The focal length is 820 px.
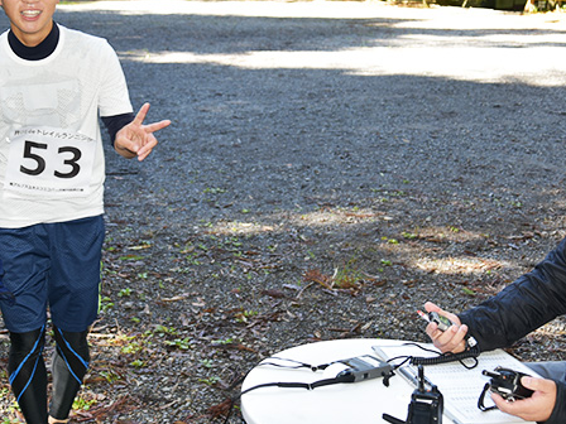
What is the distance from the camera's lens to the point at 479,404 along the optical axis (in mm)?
2315

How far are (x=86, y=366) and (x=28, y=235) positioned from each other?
635 millimetres

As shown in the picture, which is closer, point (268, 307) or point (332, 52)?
point (268, 307)

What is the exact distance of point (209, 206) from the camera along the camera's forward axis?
7125mm

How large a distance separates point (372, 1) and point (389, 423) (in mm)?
33856

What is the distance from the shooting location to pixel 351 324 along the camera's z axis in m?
4.89

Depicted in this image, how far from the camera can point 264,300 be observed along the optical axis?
5196mm

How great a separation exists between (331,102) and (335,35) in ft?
30.6

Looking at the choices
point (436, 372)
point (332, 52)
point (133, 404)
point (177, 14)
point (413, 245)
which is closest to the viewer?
point (436, 372)

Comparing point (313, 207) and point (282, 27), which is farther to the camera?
point (282, 27)

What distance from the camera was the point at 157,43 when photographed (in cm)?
1805

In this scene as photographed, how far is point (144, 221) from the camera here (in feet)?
22.0

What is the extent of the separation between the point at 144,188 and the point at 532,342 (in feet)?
13.6

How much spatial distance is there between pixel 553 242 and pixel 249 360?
2894 millimetres

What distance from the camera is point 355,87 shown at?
12.9 metres

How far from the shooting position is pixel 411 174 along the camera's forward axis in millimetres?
8092

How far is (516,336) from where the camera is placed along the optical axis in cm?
281

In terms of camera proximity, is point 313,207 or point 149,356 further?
point 313,207

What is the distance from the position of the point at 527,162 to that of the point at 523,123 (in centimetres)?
203

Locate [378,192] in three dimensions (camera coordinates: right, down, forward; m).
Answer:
(0.86, -0.18, 7.50)

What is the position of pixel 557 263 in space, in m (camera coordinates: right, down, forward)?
(0.95, 0.18, 2.89)

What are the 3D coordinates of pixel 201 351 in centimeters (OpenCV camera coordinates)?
(-45, 77, 452)

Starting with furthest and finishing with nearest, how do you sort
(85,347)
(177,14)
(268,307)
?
(177,14) → (268,307) → (85,347)
